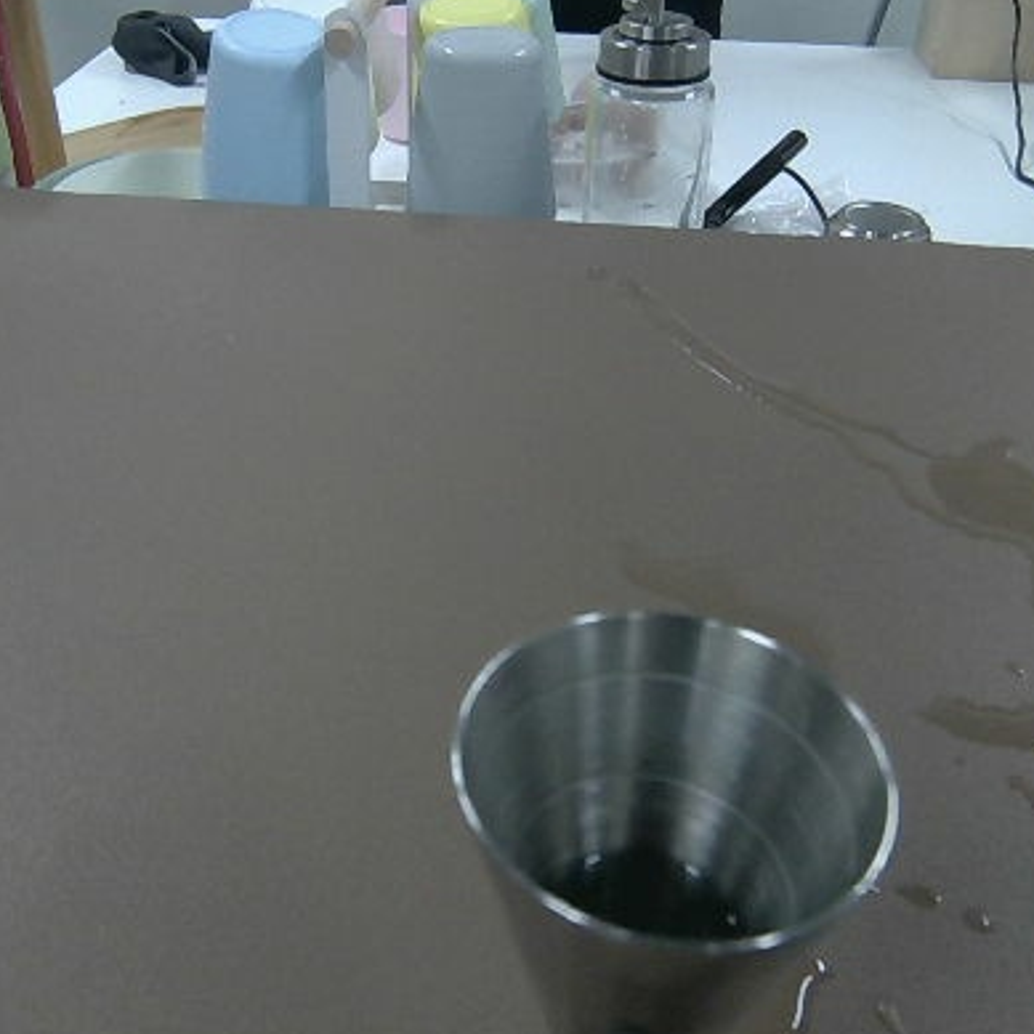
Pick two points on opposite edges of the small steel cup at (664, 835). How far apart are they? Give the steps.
Real span ≈ 4.4 cm
Endpoints: (505, 901), (881, 746)
Apparent span = √((881 - 505)² + (901 - 746)²) = 407 px
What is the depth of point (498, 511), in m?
0.364
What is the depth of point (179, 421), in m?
0.403
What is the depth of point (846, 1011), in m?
0.234
